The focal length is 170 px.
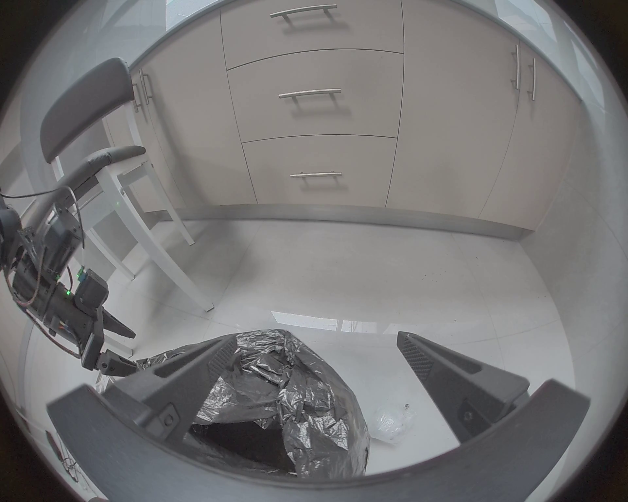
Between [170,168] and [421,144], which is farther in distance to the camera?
[170,168]

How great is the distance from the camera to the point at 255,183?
542 millimetres

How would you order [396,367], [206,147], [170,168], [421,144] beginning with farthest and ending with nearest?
[170,168], [206,147], [421,144], [396,367]

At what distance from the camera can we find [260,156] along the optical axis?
468mm

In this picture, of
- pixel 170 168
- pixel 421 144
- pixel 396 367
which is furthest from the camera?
pixel 170 168

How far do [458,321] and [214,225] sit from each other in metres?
0.992

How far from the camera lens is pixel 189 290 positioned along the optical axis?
0.352 meters

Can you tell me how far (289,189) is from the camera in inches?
21.30

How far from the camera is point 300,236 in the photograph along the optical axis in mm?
630

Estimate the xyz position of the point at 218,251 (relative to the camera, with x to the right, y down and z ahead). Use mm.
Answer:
(-366, -2, 602)

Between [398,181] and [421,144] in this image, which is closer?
[421,144]

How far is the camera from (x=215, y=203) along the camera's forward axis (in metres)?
0.627

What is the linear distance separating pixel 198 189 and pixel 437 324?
0.923m

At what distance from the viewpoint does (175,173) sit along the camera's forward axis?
1.752 ft

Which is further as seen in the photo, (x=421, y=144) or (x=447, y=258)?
(x=447, y=258)

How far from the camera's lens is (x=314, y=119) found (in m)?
0.374

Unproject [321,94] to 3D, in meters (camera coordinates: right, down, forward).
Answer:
(0.021, -0.387, 0.325)

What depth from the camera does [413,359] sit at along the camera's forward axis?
0.070 m

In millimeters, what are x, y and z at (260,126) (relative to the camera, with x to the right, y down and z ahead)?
(-148, -354, 403)

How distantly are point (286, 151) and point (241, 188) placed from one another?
22.2 cm

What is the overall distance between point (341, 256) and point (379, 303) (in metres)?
0.194

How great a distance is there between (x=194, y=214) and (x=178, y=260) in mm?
305

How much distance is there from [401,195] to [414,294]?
0.301 metres
